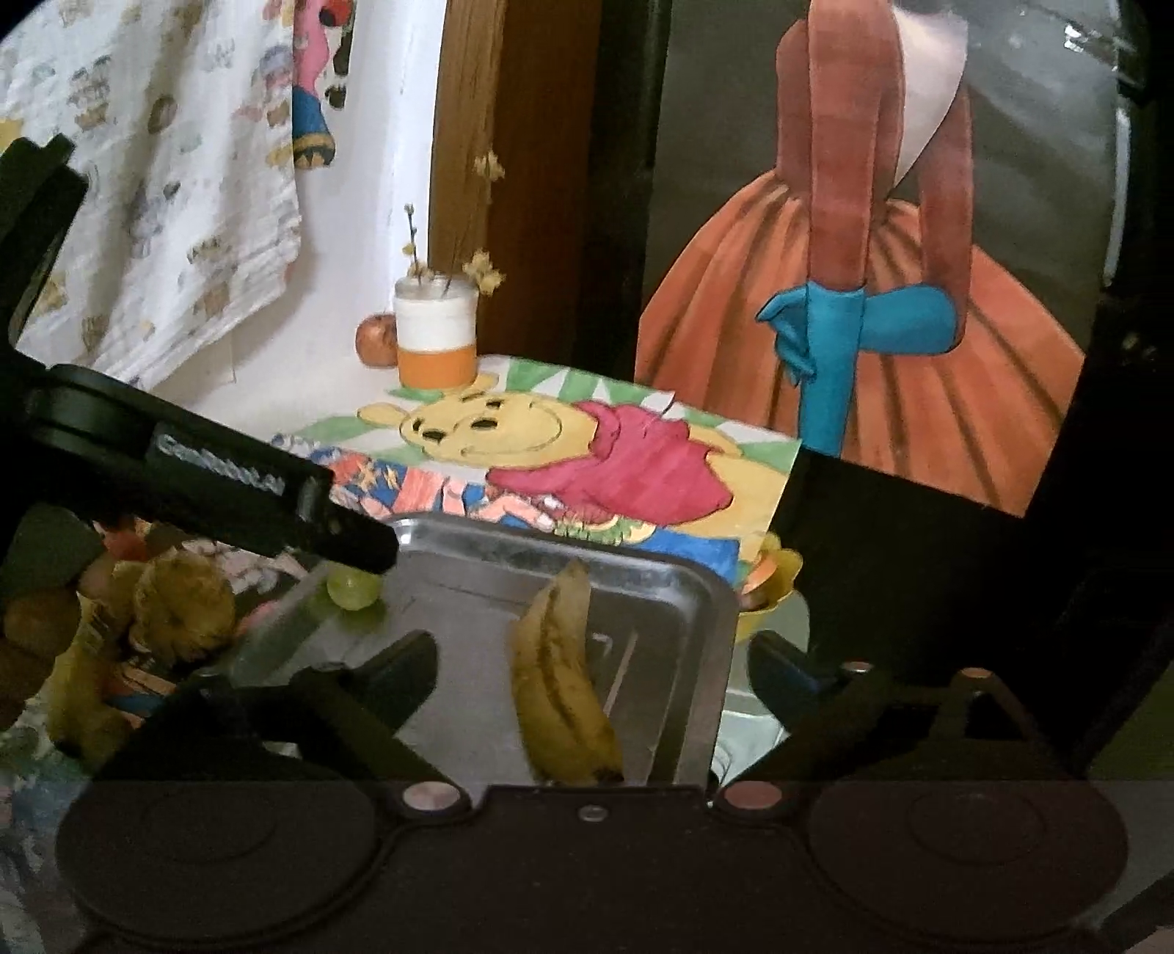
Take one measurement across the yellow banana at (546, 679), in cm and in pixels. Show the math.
Physical size ≈ 2.9 cm
Edge pixels: (511, 686), (587, 672)
Size in the image = √((587 − 511)² + (686 − 672)²) = 77 px
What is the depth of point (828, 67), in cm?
45.5
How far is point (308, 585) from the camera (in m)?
0.252
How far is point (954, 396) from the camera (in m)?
0.576
